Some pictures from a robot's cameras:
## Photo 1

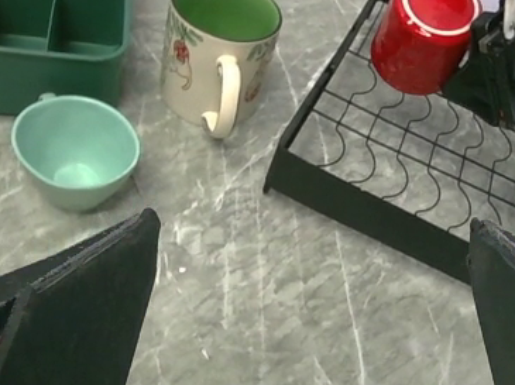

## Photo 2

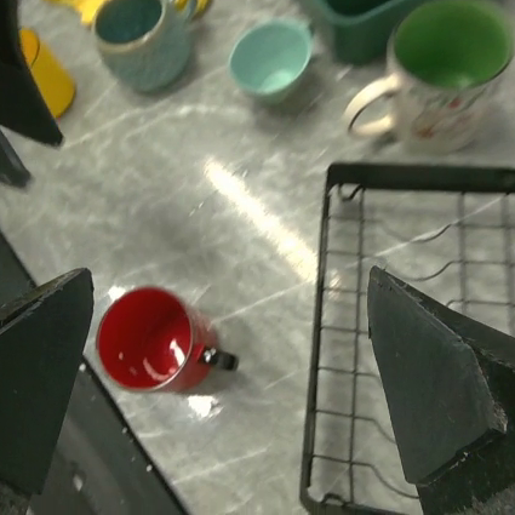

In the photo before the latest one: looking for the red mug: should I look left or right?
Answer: right
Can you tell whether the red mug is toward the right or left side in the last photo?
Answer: left
